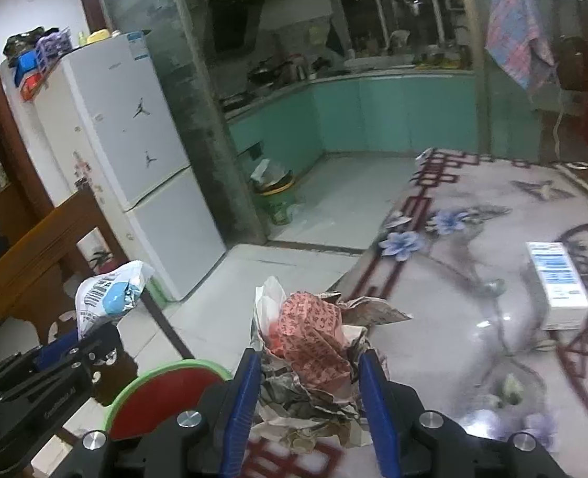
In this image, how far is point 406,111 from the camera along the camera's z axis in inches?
93.37

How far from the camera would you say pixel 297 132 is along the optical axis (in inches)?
100.62

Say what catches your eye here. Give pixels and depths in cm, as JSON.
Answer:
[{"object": "bin", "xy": [162, 398], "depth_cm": 47.1}, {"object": "crumpled paper wad", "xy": [313, 346], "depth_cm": 11.9}]

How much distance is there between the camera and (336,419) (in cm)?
12.2

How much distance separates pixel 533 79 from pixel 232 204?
1.66m

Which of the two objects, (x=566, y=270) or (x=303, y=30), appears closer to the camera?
(x=566, y=270)

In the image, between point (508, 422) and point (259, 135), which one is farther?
point (259, 135)

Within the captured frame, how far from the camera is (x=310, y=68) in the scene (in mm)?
2792

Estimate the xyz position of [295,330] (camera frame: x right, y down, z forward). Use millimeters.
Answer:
(0, 35, 122)

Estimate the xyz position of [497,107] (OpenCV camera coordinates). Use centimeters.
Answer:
(70.9, -49.8, 92.1)

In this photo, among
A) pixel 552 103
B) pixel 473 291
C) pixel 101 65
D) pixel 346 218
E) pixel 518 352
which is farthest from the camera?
pixel 346 218

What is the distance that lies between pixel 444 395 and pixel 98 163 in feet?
4.92

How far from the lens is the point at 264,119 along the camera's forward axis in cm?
216.8

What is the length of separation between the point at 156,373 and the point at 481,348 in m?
0.48

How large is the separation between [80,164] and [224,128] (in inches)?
30.10

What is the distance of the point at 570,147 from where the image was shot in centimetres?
77.8

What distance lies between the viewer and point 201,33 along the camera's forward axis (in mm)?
2000

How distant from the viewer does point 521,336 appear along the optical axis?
248 mm
